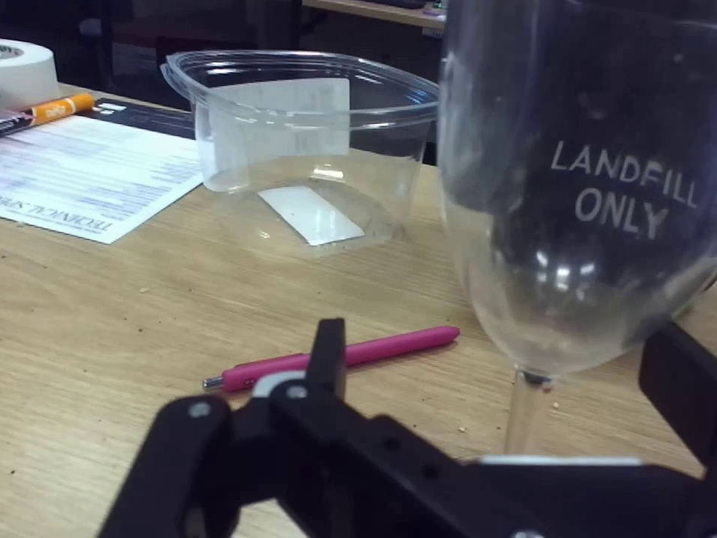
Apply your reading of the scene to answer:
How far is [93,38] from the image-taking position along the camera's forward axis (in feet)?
5.24

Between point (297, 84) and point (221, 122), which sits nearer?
point (221, 122)

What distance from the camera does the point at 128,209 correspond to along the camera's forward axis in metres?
0.44

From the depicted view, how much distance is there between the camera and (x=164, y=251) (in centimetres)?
38.9

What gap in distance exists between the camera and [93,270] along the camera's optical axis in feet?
1.18

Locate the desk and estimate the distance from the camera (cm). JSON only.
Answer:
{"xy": [90, 322], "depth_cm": 31.7}

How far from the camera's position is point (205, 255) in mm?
390

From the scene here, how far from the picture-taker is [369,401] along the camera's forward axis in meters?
0.28

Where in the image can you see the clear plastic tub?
(381, 134)

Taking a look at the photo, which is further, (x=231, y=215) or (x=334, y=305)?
(x=231, y=215)

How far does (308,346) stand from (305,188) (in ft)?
0.39

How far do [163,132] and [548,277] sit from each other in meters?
0.55

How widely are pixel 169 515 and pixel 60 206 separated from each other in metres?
0.41

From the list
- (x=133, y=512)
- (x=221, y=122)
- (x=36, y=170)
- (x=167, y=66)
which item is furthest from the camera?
(x=36, y=170)

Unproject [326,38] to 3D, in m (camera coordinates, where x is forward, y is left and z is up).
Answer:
(3.124, 0.180, 1.302)

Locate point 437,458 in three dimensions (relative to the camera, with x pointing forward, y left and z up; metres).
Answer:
(0.087, -0.013, -0.030)

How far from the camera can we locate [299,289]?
1.196ft

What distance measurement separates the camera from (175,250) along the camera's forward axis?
392mm

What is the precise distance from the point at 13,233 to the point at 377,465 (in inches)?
15.40
